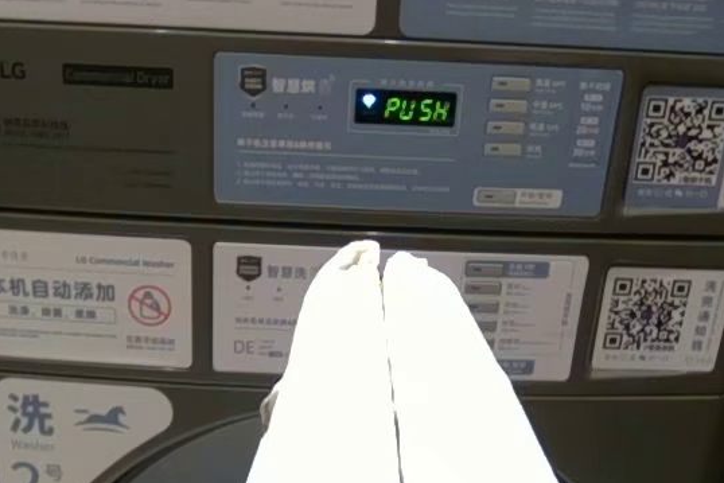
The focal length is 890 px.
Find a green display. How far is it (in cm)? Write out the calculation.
Pixel: (390, 108)
Endpoints: (354, 105), (455, 109)
Size in pixels = √((455 - 354)² + (109 - 105)²) = 101 px
Physical size ≈ 7.0 cm
Distance = focal length · physical size / size in pixels = 890 · 7.0 / 101 = 61.7 cm
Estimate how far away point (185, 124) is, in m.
0.62
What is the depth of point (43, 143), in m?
0.63
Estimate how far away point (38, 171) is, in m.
0.64
